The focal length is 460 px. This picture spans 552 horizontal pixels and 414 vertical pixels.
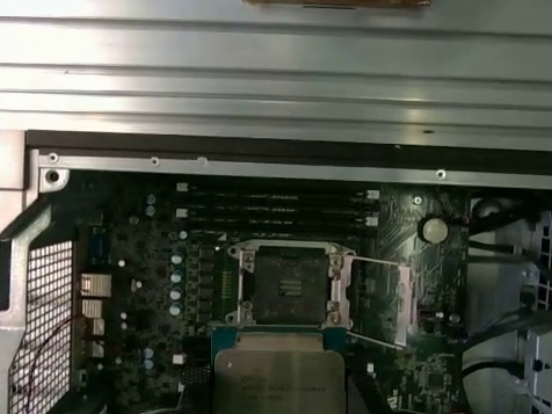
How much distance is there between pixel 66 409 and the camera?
0.32 meters

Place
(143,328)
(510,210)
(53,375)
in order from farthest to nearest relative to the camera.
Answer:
(510,210) > (143,328) > (53,375)

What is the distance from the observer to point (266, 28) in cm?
39.2

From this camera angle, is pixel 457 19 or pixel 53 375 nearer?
pixel 53 375

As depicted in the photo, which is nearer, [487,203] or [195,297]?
[195,297]

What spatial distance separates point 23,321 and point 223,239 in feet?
0.55

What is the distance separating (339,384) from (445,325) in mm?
261

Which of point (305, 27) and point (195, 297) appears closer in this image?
point (195, 297)

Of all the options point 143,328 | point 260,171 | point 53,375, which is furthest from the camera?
point 143,328

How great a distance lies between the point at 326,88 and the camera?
0.40m

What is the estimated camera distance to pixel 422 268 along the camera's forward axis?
14.90 inches

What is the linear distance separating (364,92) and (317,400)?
0.989 feet

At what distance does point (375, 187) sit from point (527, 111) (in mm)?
159

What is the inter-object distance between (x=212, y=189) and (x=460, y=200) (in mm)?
200

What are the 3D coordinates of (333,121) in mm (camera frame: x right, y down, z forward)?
(49, -73, 396)

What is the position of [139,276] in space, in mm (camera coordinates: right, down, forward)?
(-110, 56, 367)

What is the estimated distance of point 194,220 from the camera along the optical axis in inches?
14.39

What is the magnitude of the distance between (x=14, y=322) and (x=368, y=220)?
247 mm

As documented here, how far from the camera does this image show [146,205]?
36.5cm

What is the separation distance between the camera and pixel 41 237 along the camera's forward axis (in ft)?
0.78

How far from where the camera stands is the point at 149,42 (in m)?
0.39

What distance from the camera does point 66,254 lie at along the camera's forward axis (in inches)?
12.51

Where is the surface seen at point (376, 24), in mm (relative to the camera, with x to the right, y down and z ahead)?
(86, -156, 397)
